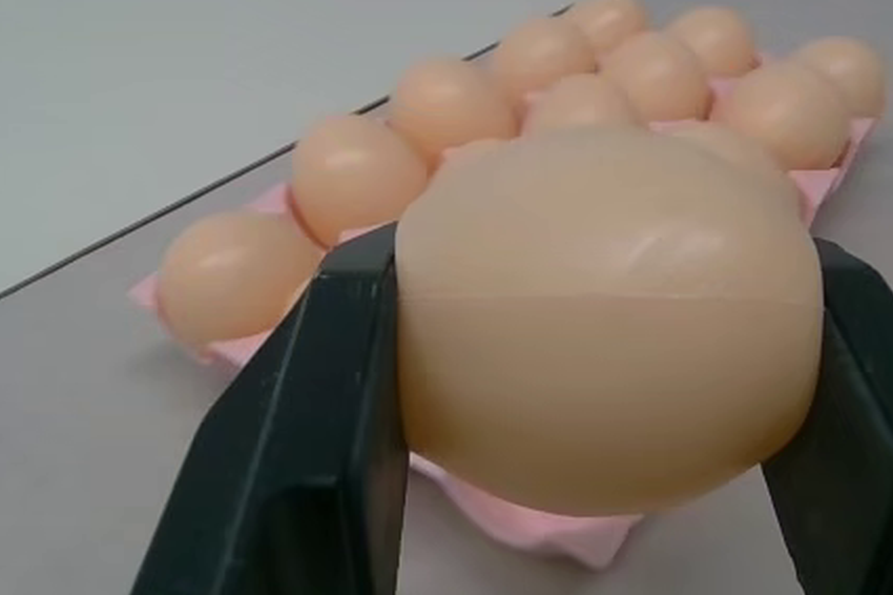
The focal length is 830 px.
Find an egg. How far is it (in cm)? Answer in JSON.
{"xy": [234, 272], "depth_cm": 19.4}
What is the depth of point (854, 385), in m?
0.068
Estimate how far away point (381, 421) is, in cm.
6.9
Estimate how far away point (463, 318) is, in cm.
7.5
